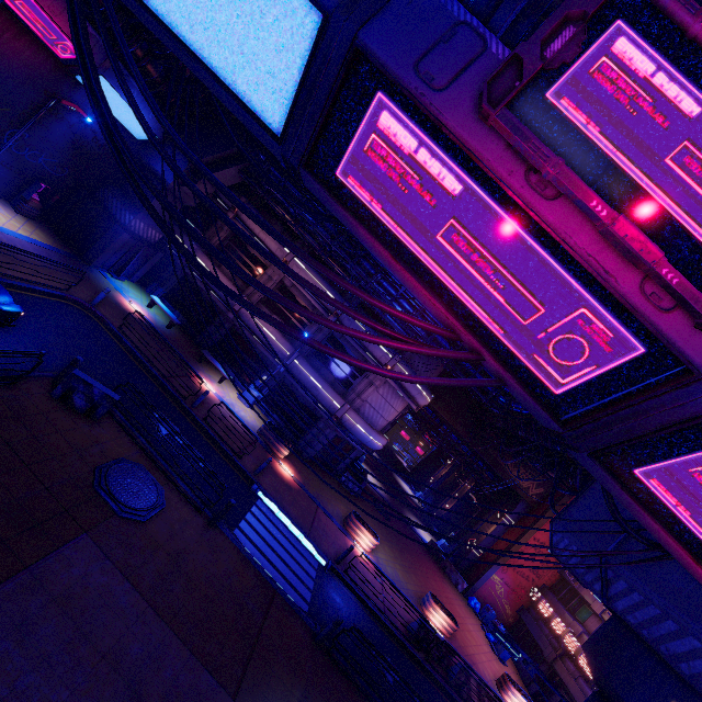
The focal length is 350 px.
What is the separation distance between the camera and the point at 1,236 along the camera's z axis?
14.9 metres

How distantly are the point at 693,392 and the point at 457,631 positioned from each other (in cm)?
2520

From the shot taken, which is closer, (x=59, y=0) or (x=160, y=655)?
(x=160, y=655)

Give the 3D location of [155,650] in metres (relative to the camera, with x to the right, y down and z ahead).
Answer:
(-4.04, 6.19, 7.24)

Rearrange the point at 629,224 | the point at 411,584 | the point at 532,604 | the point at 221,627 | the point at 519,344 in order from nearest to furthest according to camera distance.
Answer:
the point at 629,224, the point at 519,344, the point at 221,627, the point at 411,584, the point at 532,604

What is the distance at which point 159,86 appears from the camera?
708 inches

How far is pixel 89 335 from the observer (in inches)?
582

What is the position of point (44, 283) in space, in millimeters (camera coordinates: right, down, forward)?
(-12672, -2788, 14508)

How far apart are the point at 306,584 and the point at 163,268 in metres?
22.0

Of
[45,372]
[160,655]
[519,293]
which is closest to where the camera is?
[519,293]

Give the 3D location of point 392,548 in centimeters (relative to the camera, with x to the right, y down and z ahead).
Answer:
(278, 1339, 2373)

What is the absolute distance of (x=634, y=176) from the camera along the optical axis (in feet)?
9.89

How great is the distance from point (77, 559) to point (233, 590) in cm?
436

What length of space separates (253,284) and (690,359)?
15.5ft

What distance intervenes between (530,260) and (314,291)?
2658 mm

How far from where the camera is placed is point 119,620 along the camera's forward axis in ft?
23.5

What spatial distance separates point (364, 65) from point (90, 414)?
1200cm

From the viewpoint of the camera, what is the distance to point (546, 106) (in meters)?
3.08

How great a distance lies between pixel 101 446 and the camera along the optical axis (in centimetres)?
1031

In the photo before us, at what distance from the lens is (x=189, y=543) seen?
33.3ft

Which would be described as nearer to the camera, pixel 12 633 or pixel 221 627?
pixel 12 633

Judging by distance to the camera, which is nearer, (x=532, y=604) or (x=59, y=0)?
(x=59, y=0)

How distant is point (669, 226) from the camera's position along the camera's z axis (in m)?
3.00
